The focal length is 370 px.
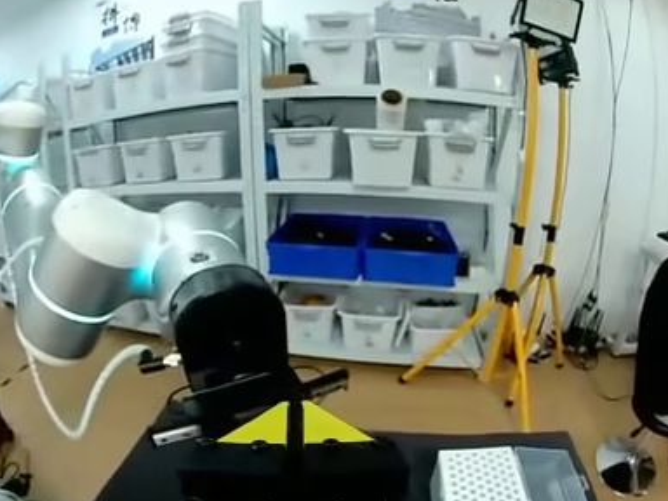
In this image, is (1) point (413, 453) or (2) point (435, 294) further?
(2) point (435, 294)

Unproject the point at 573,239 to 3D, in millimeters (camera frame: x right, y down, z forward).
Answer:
(1478, -91, 1916)

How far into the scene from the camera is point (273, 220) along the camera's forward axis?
1907 millimetres

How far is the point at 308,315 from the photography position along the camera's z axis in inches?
70.40

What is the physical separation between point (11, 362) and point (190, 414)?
2.479 meters

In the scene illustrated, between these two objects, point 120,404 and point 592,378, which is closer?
point 120,404

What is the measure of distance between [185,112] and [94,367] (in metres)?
1.616

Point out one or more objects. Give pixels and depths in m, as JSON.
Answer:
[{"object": "white tip box", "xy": [498, 494], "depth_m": 0.317}]

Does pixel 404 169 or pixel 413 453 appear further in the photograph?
pixel 404 169

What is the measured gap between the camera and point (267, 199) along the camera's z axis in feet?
5.336

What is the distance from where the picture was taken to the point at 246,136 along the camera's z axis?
1.530m

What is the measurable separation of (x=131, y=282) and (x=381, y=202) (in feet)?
6.144

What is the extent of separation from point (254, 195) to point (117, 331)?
1.399 metres

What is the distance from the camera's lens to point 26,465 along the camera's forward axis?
952 millimetres

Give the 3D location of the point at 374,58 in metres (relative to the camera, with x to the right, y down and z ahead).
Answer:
(0.204, -0.885, 1.524)

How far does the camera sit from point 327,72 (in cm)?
147.1

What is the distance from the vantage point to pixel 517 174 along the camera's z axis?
1386 mm

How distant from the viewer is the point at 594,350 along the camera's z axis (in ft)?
6.200
